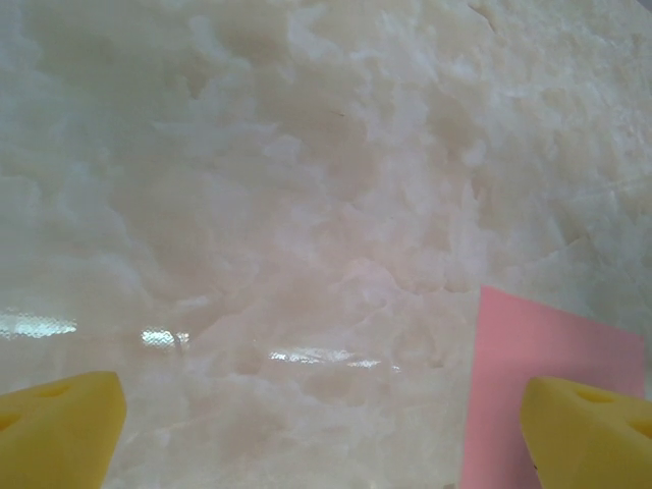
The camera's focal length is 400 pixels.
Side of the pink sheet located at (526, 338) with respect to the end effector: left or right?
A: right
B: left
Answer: A
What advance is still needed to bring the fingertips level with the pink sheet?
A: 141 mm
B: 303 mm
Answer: A
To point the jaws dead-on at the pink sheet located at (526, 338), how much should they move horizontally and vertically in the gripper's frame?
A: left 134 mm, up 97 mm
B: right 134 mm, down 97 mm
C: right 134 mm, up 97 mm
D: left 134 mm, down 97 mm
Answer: B
